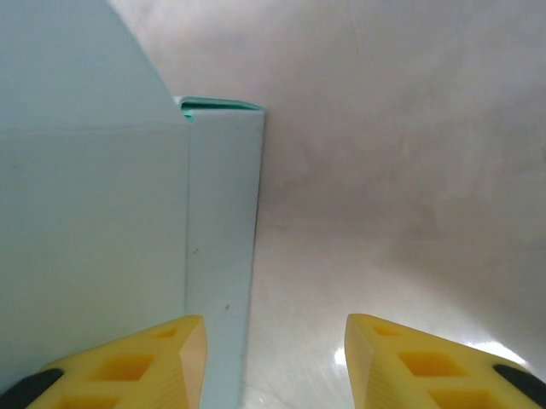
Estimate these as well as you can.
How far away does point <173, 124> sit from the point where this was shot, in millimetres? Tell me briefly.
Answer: The distance between the lens and point <173, 124> is 86 millimetres.
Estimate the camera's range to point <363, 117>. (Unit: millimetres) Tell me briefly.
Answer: The distance from the camera to point <363, 117> is 106 millimetres.
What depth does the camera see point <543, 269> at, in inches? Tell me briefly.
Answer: The camera sees point <543, 269> at a depth of 3 inches.
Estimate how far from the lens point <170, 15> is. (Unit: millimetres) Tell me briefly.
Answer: The estimated depth of point <170, 15> from the camera is 151 millimetres.
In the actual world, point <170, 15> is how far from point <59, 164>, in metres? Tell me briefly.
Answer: Point <59, 164> lies at a distance from point <170, 15> of about 0.12 metres.
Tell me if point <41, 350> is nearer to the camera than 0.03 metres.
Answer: no
